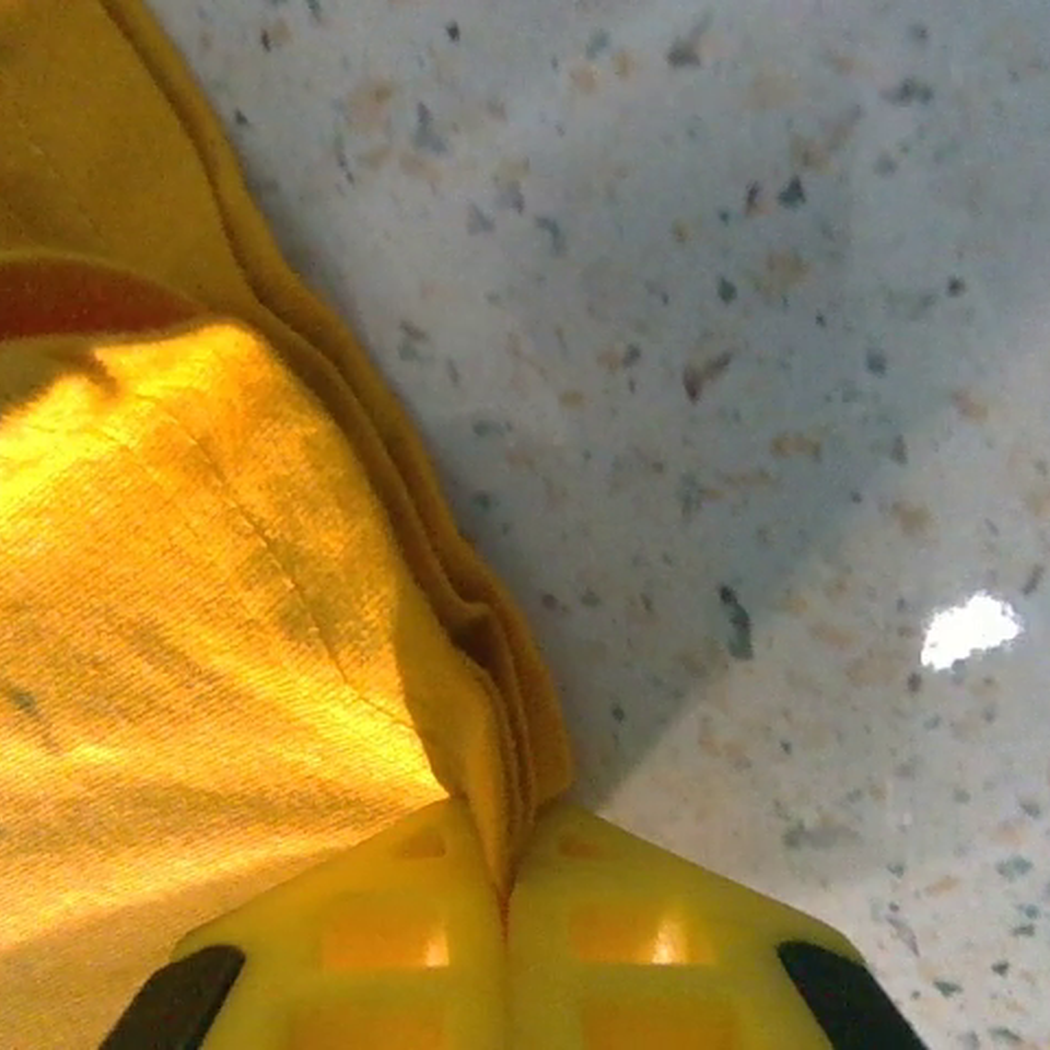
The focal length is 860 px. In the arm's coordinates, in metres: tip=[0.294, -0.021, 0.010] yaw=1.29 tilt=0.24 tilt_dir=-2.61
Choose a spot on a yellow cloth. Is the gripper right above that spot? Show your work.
Yellow cloth: at (149, 622)
Where the gripper would land: (510, 842)
Error right in the image ≈ -0.039 m
Error up in the image ≈ 0.025 m
Image right, in the arm's axes = (cos(yaw), sin(yaw)) = (cos(1.29), sin(1.29)) = (0.277, 0.961)
Image up, in the arm's axes = (-sin(yaw), cos(yaw)) = (-0.961, 0.277)
Move = error right * image right + error up * image up = -0.039 * (0.277, 0.961) + 0.025 * (-0.961, 0.277) = (-0.035, -0.031) m
New position = tip + move = (0.294, -0.021) + (-0.035, -0.031) = (0.259, -0.052) m
Length of the move = sqrt((-0.035)^2 + (-0.031)^2) = 0.047 m
Lined up (within 0.02 m)? 0.047 >= 0.02, so no
